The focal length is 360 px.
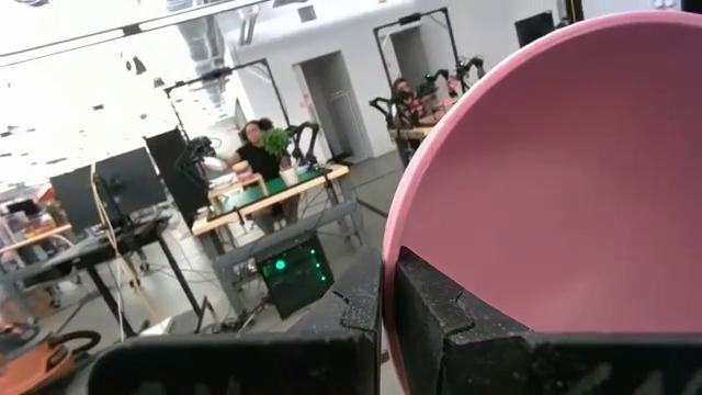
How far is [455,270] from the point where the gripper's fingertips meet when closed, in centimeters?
3.0

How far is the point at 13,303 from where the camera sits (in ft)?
11.19

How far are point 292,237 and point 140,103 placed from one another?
284.4cm

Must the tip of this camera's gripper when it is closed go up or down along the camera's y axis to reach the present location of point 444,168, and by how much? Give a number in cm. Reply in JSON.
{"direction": "up", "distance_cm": 3.0}

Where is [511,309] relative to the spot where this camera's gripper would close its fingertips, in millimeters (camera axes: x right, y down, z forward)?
(50, 23, 25)

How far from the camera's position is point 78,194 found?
2.21 meters

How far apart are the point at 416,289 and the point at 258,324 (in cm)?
263.5

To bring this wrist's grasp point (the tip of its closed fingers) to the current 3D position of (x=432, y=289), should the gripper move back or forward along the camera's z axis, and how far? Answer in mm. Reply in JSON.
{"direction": "back", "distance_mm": 35}

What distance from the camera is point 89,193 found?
2.19 metres

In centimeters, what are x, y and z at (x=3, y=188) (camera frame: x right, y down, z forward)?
(-361.4, -13.0, 362.1)

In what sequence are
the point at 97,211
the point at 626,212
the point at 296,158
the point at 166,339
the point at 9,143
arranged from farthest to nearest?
the point at 9,143, the point at 296,158, the point at 97,211, the point at 626,212, the point at 166,339

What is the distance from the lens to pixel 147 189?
2.33m

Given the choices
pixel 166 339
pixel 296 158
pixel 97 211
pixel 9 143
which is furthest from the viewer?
pixel 9 143

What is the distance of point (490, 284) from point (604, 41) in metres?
0.09

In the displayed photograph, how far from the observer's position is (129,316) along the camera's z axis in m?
2.73

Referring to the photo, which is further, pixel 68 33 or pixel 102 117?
pixel 102 117

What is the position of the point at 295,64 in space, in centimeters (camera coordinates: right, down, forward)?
(-78.0, -182.1, 471.5)

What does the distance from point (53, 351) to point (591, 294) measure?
3545mm

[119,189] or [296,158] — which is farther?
[296,158]

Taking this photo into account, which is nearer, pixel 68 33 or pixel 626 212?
pixel 626 212

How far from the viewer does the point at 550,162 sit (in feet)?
0.42

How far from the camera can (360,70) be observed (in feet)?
16.20

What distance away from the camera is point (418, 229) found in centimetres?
11.5

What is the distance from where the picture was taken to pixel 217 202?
2.48 meters

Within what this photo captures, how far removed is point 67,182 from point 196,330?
1.28 metres

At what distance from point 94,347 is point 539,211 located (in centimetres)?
351.4

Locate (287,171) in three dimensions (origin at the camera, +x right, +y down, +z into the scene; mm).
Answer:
(-466, -205, 2499)
